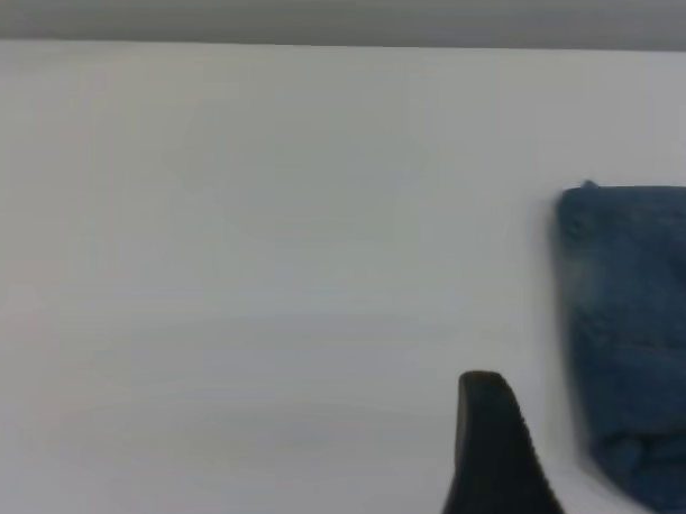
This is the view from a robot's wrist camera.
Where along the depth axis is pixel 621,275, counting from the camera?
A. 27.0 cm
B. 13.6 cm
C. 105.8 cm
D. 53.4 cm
D. 53.4 cm
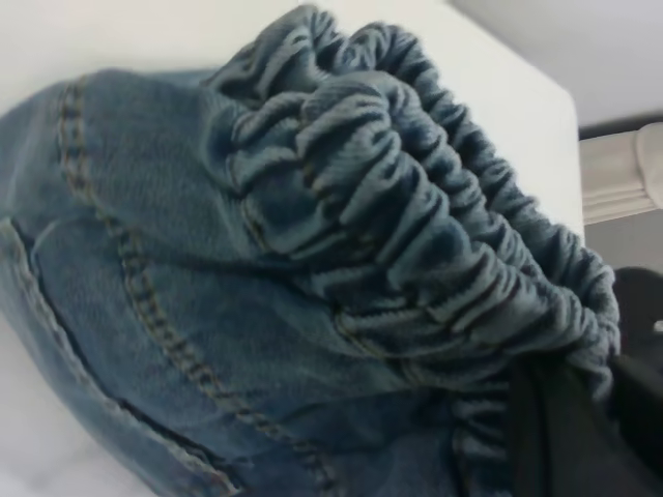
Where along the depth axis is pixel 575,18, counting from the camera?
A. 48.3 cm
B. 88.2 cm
B. 88.2 cm
